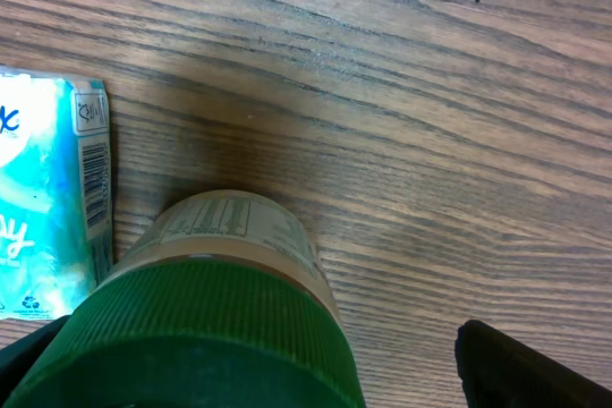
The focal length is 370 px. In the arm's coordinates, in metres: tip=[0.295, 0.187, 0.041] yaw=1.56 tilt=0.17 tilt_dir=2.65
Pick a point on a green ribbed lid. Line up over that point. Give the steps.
Green ribbed lid: pixel (197, 334)
Going straight down, the gripper lands at: (271, 258)
Error right in the image ≈ -0.014 m
Error up in the image ≈ 0.024 m (measured in the arm's xy plane; from this camera angle, the point appears below the landing spot)
Image right, in the arm's axes = (cos(yaw), sin(yaw)) = (cos(1.56), sin(1.56)) = (0.011, 1.000)
Image up, in the arm's axes = (-sin(yaw), cos(yaw)) = (-1.000, 0.011)
Move = error right * image right + error up * image up = -0.014 * (0.011, 1.000) + 0.024 * (-1.000, 0.011) = (-0.024, -0.014) m
New position = tip + move = (0.295, 0.187) + (-0.024, -0.014) = (0.271, 0.173) m
Length of the move = sqrt((-0.024)^2 + (-0.014)^2) = 0.028 m
Lined up before moving (within 0.02 m)? 0.028 >= 0.02, so no
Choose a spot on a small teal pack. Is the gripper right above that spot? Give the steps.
Small teal pack: pixel (16, 145)
Going straight down, the gripper lands at: (271, 258)
Error right in the image ≈ -0.071 m
Error up in the image ≈ 0.046 m
Image right, in the arm's axes = (cos(yaw), sin(yaw)) = (cos(1.56), sin(1.56)) = (0.011, 1.000)
Image up, in the arm's axes = (-sin(yaw), cos(yaw)) = (-1.000, 0.011)
Move = error right * image right + error up * image up = -0.071 * (0.011, 1.000) + 0.046 * (-1.000, 0.011) = (-0.047, -0.070) m
New position = tip + move = (0.295, 0.187) + (-0.047, -0.070) = (0.248, 0.117) m
Length of the move = sqrt((-0.047)^2 + (-0.070)^2) = 0.084 m
Lined up (within 0.02 m)? 0.084 >= 0.02, so no
